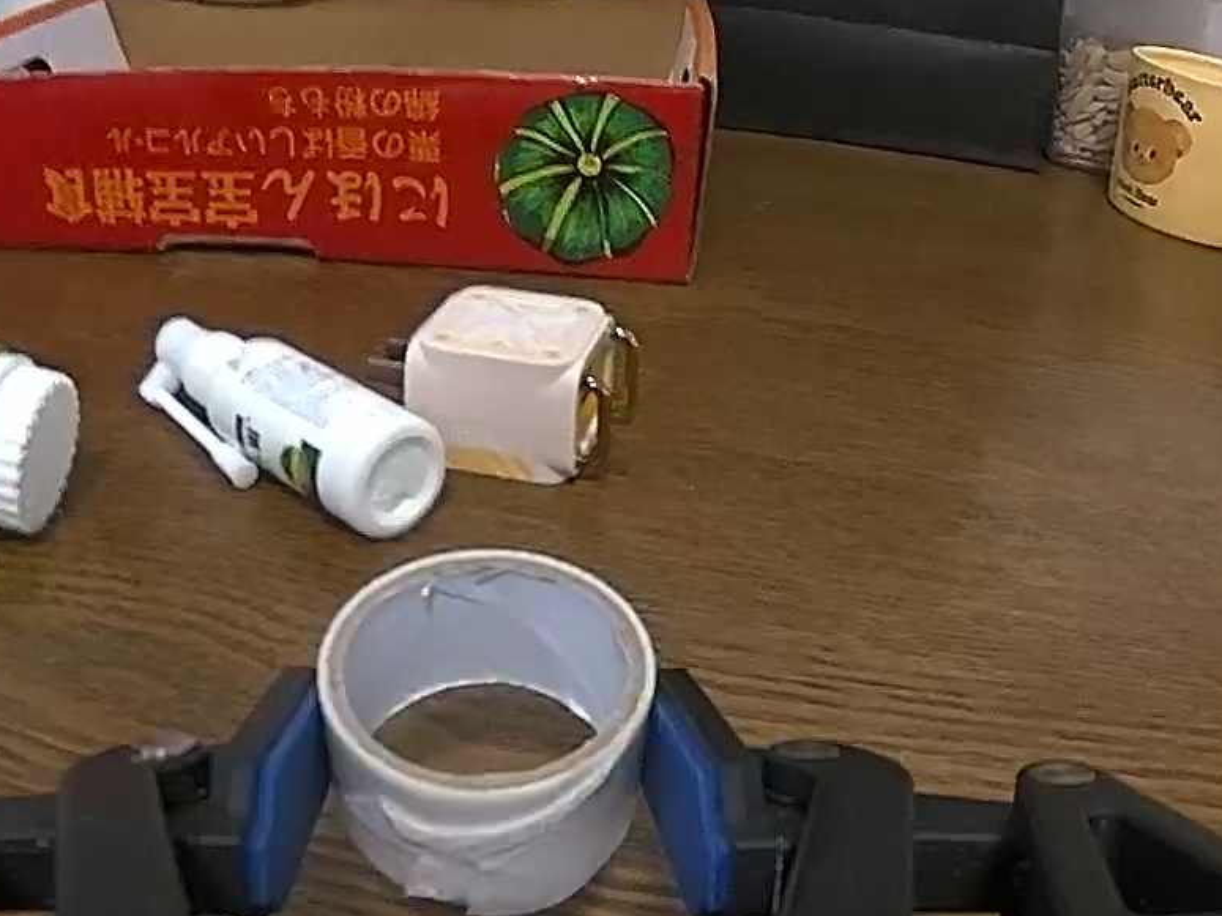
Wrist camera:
Q: The red cardboard box at pixel [366, 123] would vanish from the frame earliest under a pan in which direction, right or left?
A: right
Q: If someone denied that the white tape roll is farther from the camera than the small white bottle at pixel [287, 415], would they be wrong or right?
A: right
Q: Which side should I shove the red cardboard box at pixel [366, 123] from, left or right, so it slides out of the frame across the closer side edge?
A: right
Q: Suppose the image is rotated so its right edge becomes the top edge. Would the small white bottle at pixel [287, 415] be above or below the white tape roll?
A: below
Q: With view-space z negative in front of the camera, would the small white bottle at pixel [287, 415] or the white tape roll have a z of greater magnitude? Answer the small white bottle at pixel [287, 415] or the white tape roll.
A: the small white bottle
